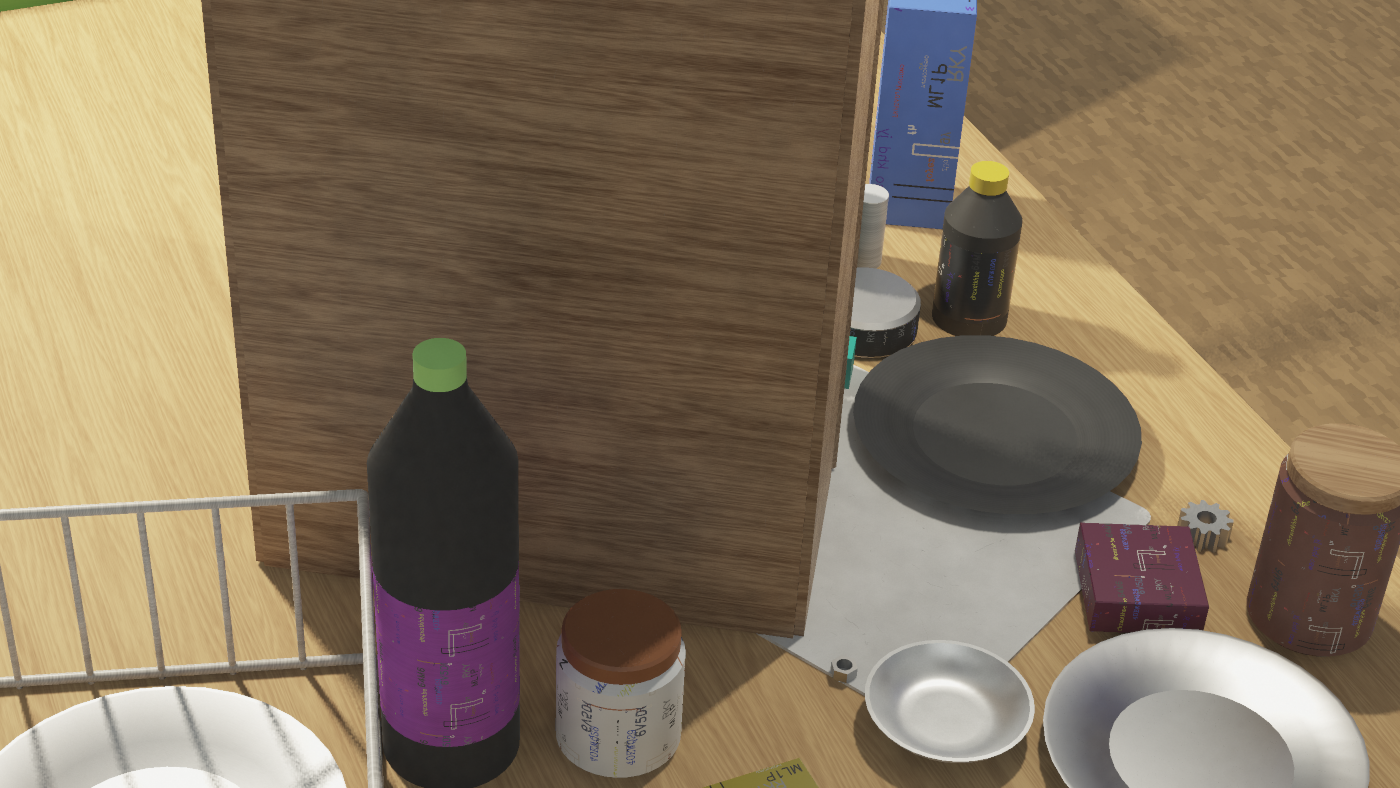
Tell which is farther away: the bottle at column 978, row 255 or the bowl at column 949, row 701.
bottle
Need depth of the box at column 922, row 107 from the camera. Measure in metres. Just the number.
1.92
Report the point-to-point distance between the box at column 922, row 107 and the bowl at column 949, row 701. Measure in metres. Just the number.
0.59
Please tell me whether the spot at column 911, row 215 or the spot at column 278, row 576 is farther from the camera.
spot at column 911, row 215
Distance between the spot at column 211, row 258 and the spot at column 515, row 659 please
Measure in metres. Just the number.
0.62
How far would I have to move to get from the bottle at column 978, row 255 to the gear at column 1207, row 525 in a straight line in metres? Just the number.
0.29
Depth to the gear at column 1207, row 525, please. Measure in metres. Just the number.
1.67
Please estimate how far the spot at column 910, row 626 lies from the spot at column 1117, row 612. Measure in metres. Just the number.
0.14
